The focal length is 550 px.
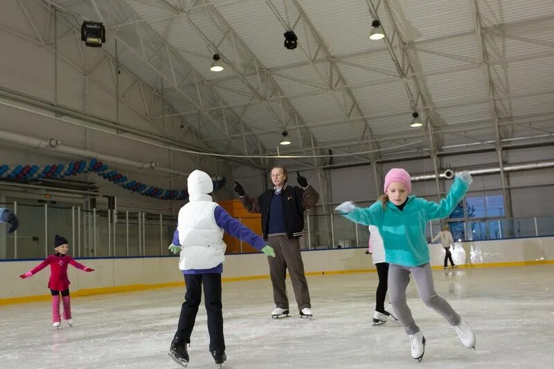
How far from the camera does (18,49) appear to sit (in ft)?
55.7

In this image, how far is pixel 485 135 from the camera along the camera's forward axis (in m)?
25.0

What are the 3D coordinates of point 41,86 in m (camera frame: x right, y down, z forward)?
(-7.62, -3.19, 17.80)

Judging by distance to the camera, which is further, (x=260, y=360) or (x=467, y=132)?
(x=467, y=132)

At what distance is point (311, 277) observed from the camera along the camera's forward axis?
767 inches

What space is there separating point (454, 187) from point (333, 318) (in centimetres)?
303

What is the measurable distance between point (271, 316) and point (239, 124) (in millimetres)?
19064

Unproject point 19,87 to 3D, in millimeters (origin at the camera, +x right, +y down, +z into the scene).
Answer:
(-7902, -2978, 16859)

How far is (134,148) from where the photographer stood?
2242 centimetres

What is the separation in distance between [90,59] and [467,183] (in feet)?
62.0

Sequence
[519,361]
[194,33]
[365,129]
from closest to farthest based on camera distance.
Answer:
[519,361] < [194,33] < [365,129]

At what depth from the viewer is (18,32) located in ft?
55.6

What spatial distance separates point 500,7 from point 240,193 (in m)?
13.9

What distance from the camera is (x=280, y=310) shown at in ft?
20.7

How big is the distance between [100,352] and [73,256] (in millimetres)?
11559

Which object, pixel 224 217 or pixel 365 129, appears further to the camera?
pixel 365 129

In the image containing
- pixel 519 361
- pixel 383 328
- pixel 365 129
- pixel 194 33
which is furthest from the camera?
pixel 365 129

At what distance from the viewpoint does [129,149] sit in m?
22.1

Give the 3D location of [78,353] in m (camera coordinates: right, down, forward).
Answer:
(-1.62, 1.38, 4.49)

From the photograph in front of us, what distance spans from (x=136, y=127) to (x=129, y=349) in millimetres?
18109

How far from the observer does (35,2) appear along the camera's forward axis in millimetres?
17656

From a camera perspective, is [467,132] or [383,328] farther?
[467,132]

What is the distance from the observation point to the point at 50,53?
18.3 m
